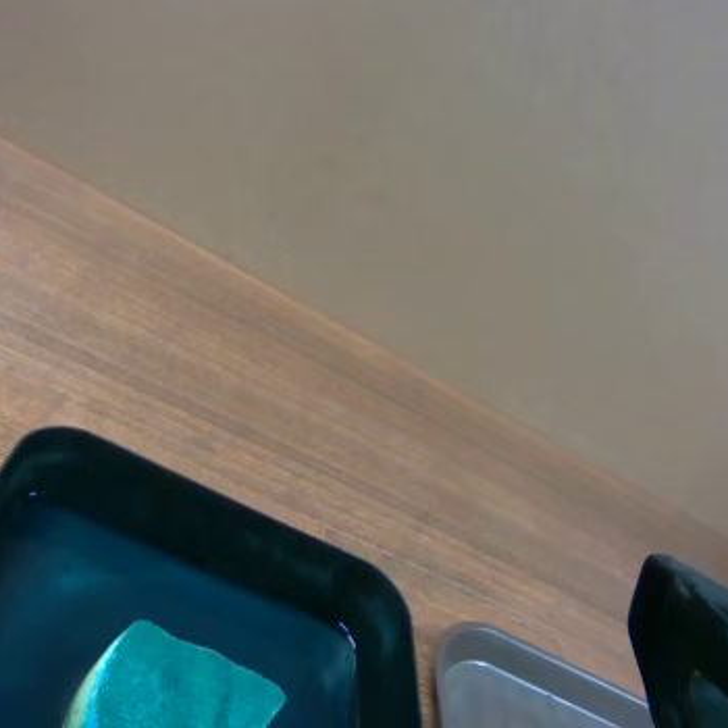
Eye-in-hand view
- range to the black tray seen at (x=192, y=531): 308 mm.
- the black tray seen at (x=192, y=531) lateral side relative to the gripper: Left.
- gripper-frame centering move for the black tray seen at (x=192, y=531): Left by 47 mm and down by 135 mm.
